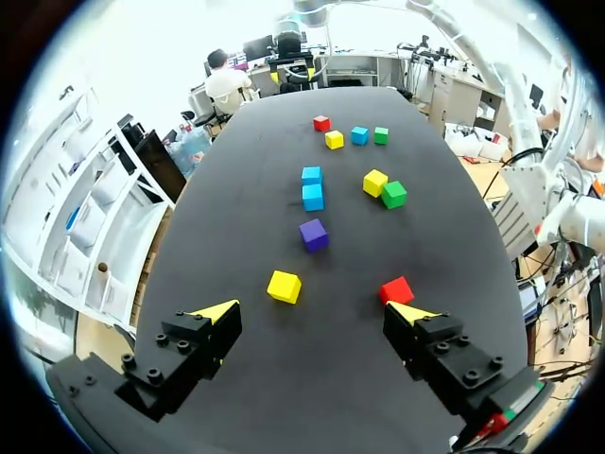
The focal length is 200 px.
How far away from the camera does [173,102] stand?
1.676 m

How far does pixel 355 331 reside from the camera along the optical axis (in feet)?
0.703

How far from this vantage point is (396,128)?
45.2 centimetres

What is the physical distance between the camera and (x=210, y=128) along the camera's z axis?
2071mm

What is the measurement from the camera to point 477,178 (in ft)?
4.211

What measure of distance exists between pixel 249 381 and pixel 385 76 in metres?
3.253

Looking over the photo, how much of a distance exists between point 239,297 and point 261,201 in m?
0.176

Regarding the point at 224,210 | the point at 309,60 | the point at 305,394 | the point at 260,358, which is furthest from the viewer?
the point at 309,60

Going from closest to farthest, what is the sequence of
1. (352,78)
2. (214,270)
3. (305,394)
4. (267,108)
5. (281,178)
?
(305,394) < (214,270) < (281,178) < (267,108) < (352,78)

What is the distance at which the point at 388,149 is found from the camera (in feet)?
1.307

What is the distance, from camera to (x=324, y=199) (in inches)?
13.28

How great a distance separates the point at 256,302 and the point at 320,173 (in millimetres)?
237

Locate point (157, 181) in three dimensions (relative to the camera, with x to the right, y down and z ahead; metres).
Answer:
(-1.398, -0.454, 1.361)

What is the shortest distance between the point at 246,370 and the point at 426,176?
0.447 metres

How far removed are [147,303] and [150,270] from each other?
0.232 ft

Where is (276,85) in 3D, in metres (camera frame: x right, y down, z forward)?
(-0.508, -2.093, 2.270)

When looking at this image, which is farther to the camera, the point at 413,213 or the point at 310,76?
the point at 310,76

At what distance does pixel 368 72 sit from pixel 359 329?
9.656 ft

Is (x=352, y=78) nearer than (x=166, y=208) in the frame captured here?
No

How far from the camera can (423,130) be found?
0.438 metres

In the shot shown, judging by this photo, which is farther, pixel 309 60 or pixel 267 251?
pixel 309 60

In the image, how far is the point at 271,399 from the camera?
0.569 feet

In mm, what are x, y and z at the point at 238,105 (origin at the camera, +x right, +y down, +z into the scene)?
(-783, -1346, 1718)
